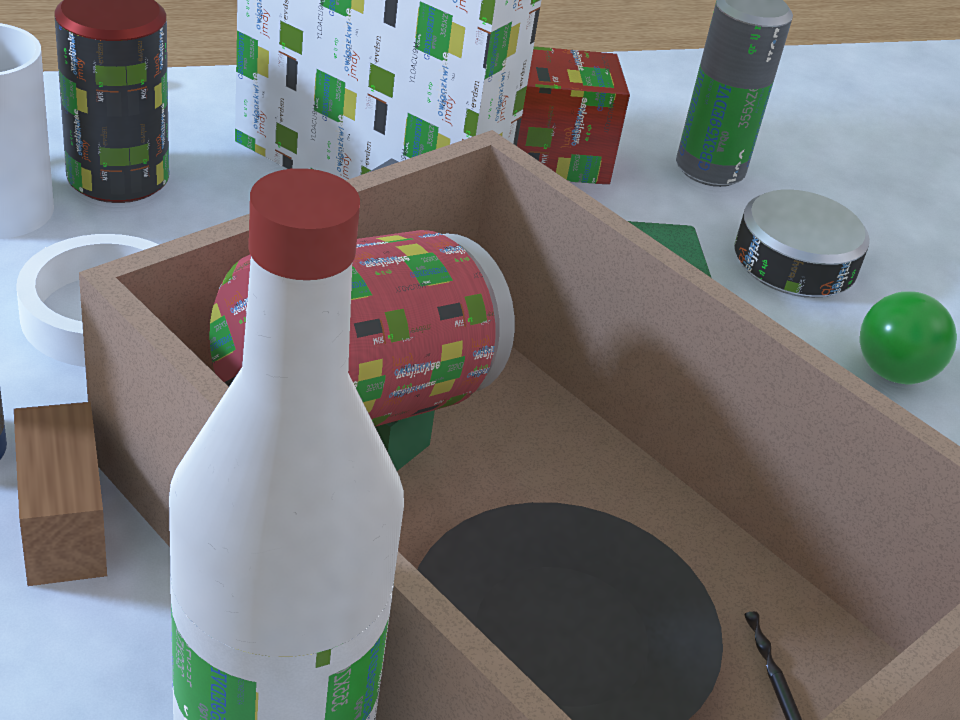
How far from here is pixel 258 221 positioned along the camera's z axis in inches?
14.41

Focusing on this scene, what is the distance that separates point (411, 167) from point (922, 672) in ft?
1.23

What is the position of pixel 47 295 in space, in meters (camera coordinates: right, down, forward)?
(-0.254, -0.038, 0.798)

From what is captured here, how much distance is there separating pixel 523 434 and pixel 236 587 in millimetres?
352

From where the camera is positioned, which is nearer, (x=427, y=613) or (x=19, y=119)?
(x=427, y=613)

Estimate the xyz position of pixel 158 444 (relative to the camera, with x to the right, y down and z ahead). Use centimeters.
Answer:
(-14.8, 3.9, 62.9)

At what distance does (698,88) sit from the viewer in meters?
0.96

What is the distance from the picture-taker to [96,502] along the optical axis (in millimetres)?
620

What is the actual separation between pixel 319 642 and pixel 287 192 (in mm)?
152

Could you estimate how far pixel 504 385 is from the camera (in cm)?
78.7

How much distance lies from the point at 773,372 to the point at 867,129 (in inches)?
19.73

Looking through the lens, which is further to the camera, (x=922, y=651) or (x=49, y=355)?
(x=49, y=355)

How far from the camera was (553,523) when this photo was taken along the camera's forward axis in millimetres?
688

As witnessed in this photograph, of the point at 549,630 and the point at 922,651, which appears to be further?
the point at 549,630

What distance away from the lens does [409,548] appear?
0.68 meters

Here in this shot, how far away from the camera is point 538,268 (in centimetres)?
77.1

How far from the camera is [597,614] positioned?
658mm
